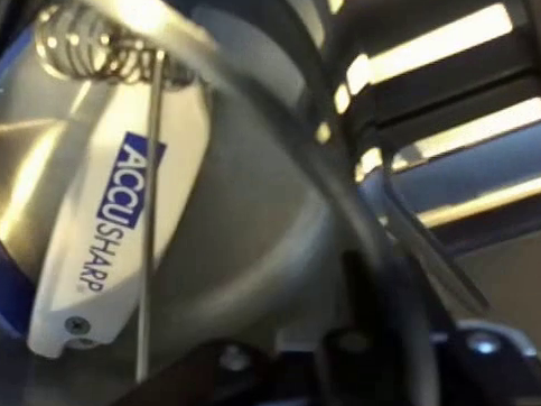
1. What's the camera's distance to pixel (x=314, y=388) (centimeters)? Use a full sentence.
The range from the camera to pixel (x=314, y=388) is 12.3 centimetres.
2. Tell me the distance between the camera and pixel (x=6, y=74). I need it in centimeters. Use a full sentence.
From the look of it, pixel (x=6, y=74) is 20.1 centimetres from the camera.
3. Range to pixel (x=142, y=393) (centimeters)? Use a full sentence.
From the lens, pixel (x=142, y=393) is about 11.2 centimetres away.
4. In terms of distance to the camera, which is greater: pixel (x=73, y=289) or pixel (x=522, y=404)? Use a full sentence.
Checking pixel (x=73, y=289) against pixel (x=522, y=404), the farther from the camera turns out to be pixel (x=73, y=289).
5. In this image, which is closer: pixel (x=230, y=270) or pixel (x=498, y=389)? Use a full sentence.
Between pixel (x=230, y=270) and pixel (x=498, y=389), the one that comes first in depth is pixel (x=498, y=389).
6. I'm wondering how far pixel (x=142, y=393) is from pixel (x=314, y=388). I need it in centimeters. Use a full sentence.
A string stretched from pixel (x=314, y=388) to pixel (x=142, y=393) would measure 2.7 centimetres.
